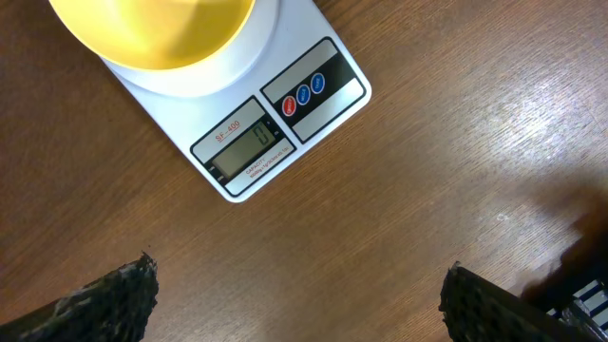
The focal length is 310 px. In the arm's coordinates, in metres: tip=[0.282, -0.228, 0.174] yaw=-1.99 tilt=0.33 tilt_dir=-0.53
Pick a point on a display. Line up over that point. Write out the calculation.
Display: at (256, 139)
Going straight down, the gripper lands at: (296, 182)
Error right in the image ≈ -0.031 m
Error up in the image ≈ 0.039 m
Image right, in the arm's axes = (cos(yaw), sin(yaw)) = (cos(-1.99), sin(-1.99)) = (-0.407, -0.913)
Image up, in the arm's axes = (-sin(yaw), cos(yaw)) = (0.913, -0.407)
Move = error right × image right + error up × image up = -0.031 × (-0.407, -0.913) + 0.039 × (0.913, -0.407) = (0.048, 0.012) m
Target = tip + move = (0.282, -0.228) + (0.048, 0.012) = (0.330, -0.216) m
Length of the move = √(0.048² + 0.012²) = 0.049 m
Lined up to begin with (within 0.02 m)? 0.049 ≥ 0.02, so no
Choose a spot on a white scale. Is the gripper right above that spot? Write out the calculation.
White scale: at (248, 108)
Going straight down, the gripper lands at: (296, 182)
Error right in the image ≈ -0.038 m
Error up in the image ≈ 0.063 m
Image right, in the arm's axes = (cos(yaw), sin(yaw)) = (cos(-1.99), sin(-1.99)) = (-0.407, -0.913)
Image up, in the arm's axes = (-sin(yaw), cos(yaw)) = (0.913, -0.407)
Move = error right × image right + error up × image up = -0.038 × (-0.407, -0.913) + 0.063 × (0.913, -0.407) = (0.073, 0.009) m
Target = tip + move = (0.282, -0.228) + (0.073, 0.009) = (0.355, -0.219) m
Length of the move = √(0.073² + 0.009²) = 0.074 m
Lined up (within 0.02 m)? 0.074 ≥ 0.02, so no
